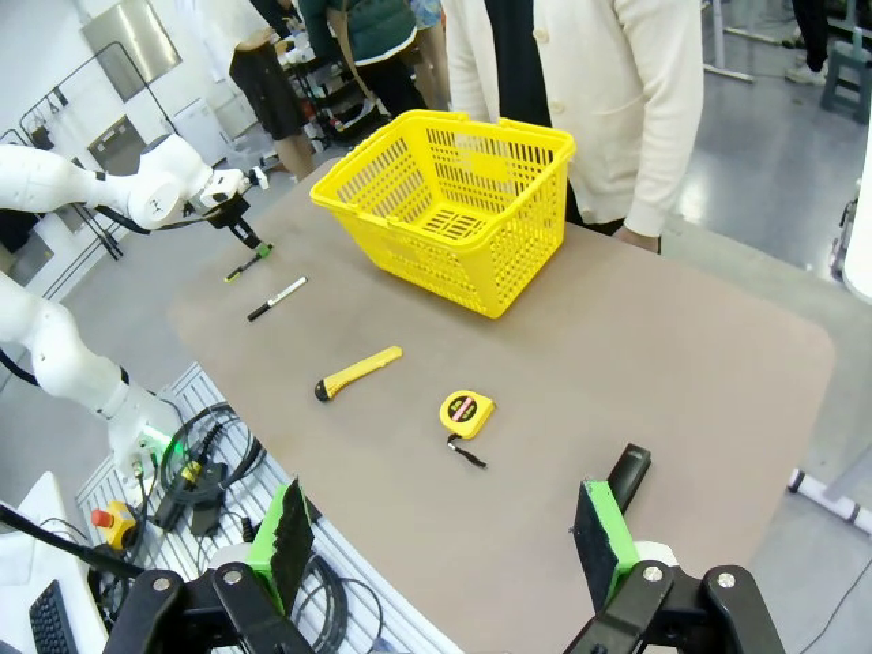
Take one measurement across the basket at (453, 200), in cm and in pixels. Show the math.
Physical size ≈ 27.5 cm
Edge pixels: (408, 279), (479, 123)
Size in the image = sqrt((479 - 408)^2 + (279 - 123)^2) = 171 px
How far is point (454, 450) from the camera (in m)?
0.62
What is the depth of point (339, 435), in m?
0.69
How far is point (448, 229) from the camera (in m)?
0.88
